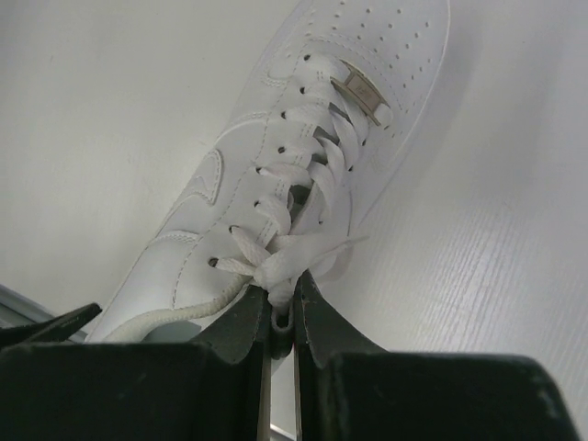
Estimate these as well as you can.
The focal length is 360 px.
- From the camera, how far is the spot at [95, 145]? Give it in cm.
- approximately 37.8 cm
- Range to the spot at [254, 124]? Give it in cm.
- approximately 16.1 cm
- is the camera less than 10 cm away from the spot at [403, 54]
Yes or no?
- no
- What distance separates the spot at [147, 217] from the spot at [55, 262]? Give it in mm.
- approximately 137 mm
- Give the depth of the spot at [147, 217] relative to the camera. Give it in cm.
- approximately 36.6 cm
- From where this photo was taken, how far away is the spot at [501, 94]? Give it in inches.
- approximately 10.6 in
